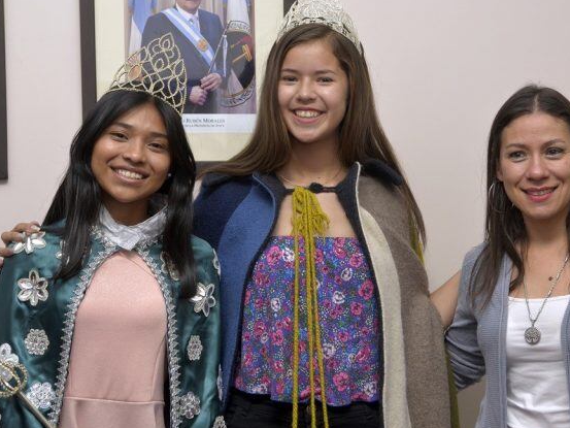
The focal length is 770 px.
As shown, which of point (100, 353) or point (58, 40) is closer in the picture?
point (100, 353)

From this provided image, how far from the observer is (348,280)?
5.69 feet

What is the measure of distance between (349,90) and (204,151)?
54 cm

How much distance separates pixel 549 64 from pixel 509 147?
0.80 metres

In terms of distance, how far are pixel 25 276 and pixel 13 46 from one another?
0.89 meters

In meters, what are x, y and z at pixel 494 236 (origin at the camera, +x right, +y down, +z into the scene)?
(0.46, 0.05, 1.70)

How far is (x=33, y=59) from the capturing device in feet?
7.13

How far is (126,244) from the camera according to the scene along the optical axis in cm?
163

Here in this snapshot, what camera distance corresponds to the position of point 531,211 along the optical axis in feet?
5.25

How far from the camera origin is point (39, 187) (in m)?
2.19

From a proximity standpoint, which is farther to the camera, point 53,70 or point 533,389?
point 53,70

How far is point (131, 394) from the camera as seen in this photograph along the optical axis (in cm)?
157

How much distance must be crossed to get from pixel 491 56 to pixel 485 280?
2.93ft

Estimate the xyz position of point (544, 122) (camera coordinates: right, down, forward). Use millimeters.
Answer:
(543, -192, 1597)

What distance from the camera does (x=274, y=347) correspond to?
5.57 ft

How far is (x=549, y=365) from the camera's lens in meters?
1.52

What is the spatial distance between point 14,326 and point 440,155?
4.31ft

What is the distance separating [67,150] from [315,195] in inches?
31.0

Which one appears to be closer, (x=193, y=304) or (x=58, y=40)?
(x=193, y=304)

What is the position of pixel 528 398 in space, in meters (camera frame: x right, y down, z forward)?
(0.49, 0.37, 1.54)

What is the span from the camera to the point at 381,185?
1.90 metres
